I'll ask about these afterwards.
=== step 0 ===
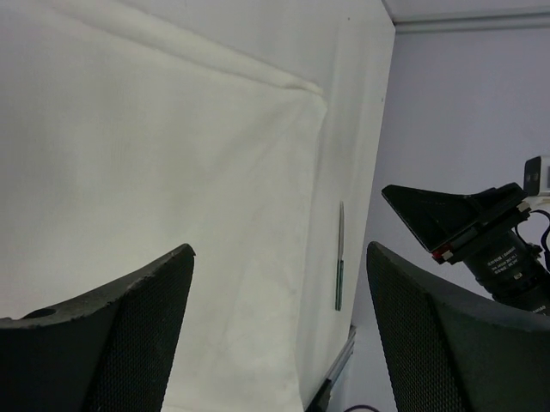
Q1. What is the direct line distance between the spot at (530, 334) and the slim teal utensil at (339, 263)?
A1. 57.2cm

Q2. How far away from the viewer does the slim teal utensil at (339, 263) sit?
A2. 61.3cm

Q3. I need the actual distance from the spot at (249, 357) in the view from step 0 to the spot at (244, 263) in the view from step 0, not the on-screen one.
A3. 11.7cm

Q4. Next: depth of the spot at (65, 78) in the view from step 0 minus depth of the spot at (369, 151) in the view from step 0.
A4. -51.8cm

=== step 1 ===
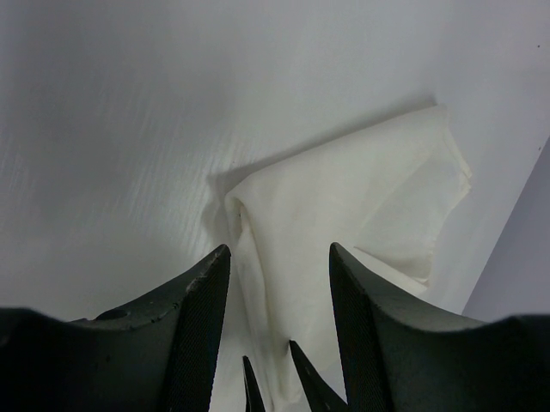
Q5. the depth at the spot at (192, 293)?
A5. 9.1cm

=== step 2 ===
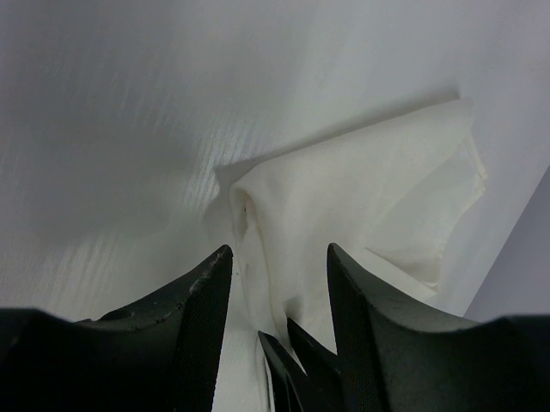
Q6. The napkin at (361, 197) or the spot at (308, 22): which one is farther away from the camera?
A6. The napkin at (361, 197)

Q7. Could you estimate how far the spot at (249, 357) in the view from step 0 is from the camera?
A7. 35.9cm

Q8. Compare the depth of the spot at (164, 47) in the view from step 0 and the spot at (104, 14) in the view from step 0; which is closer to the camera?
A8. The spot at (104, 14) in the view from step 0

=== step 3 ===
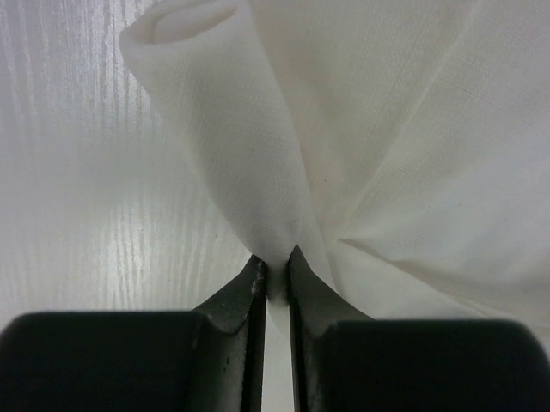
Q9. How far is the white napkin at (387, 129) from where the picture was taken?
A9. 13.7cm

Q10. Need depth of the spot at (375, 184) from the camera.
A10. 15.2cm

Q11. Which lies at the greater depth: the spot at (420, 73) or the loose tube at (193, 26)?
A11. The spot at (420, 73)

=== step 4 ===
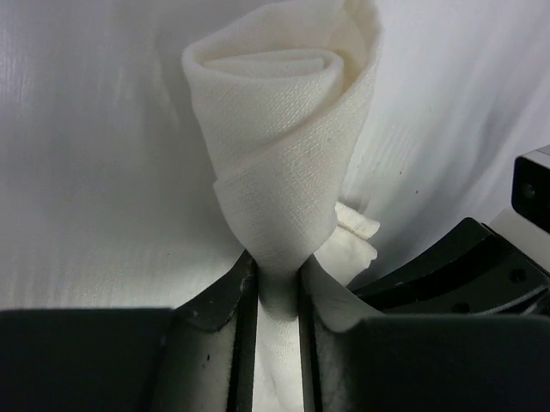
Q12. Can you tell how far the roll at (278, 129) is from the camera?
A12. 10.2cm

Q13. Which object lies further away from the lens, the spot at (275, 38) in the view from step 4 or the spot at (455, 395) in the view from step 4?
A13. The spot at (275, 38) in the view from step 4

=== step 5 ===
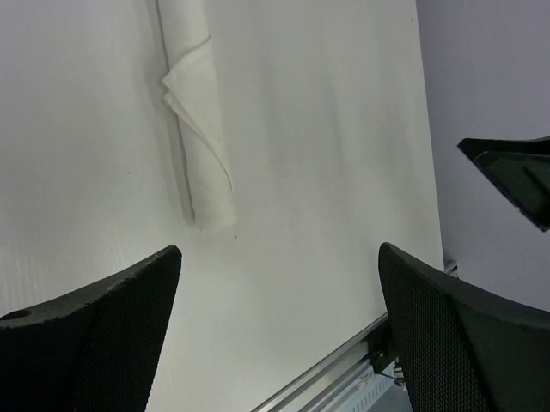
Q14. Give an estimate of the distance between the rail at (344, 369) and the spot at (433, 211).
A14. 41.7cm

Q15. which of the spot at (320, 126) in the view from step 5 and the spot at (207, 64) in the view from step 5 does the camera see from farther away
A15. The spot at (320, 126) in the view from step 5

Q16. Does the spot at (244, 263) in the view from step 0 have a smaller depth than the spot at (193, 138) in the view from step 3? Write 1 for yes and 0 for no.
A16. 0

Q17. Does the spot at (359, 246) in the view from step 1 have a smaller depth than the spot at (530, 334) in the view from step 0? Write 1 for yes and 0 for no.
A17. 0

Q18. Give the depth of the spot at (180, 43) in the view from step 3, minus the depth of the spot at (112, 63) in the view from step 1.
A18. -2.8cm

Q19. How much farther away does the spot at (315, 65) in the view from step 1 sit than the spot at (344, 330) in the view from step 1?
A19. 9.1cm

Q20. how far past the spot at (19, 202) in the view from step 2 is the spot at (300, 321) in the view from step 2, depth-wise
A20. 13.7cm

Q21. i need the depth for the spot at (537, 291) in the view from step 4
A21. 16.5cm

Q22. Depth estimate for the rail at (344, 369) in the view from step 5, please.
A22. 51.6cm

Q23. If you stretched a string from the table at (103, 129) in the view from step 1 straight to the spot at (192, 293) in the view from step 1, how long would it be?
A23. 8.9cm

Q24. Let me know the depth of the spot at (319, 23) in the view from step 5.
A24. 50.3cm

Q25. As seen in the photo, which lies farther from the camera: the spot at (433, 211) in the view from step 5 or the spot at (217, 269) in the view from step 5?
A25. The spot at (433, 211) in the view from step 5

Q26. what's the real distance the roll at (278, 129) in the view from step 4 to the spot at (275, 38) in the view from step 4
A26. 3.1cm

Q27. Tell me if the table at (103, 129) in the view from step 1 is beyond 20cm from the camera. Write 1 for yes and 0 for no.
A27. 0

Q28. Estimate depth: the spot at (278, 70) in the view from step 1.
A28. 18.7cm

